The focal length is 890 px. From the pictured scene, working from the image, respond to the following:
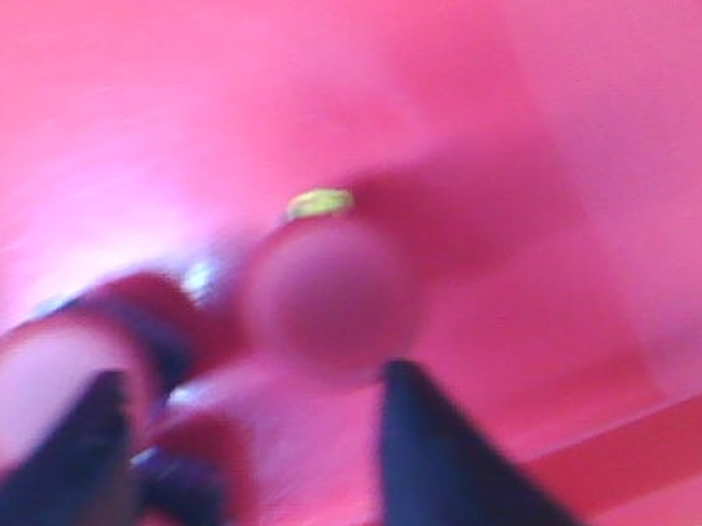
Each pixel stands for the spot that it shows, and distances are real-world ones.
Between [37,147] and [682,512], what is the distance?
20.5 centimetres

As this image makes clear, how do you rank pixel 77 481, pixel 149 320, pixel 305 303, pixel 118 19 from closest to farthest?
1. pixel 77 481
2. pixel 305 303
3. pixel 149 320
4. pixel 118 19

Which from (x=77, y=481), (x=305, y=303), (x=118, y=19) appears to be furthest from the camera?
(x=118, y=19)

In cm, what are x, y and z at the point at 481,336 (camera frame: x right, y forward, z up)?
(3.8, 27.4, -2.1)

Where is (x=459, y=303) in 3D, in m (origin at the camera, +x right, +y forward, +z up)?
(0.032, 0.273, -0.012)

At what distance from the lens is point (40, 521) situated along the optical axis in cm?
7.8

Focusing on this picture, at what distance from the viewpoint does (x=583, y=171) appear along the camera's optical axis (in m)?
0.27

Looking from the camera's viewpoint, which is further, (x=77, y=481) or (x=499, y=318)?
(x=499, y=318)

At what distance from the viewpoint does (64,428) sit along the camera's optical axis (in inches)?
3.65

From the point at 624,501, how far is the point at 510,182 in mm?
92

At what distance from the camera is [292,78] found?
10.51 inches

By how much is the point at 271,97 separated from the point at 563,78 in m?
0.09

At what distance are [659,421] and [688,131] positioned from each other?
0.09m

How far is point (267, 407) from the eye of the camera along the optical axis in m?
0.27

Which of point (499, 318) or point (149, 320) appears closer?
point (149, 320)

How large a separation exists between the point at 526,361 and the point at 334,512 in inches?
2.83

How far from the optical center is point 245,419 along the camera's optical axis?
0.883 feet

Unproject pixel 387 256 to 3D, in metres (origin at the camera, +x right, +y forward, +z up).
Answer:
(0.008, 0.195, 0.001)

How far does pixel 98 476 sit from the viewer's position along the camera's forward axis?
8.6 cm

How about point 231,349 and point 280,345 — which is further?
point 231,349

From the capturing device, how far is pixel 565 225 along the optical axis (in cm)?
27.4

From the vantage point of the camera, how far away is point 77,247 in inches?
10.36

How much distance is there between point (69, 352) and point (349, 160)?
110 millimetres
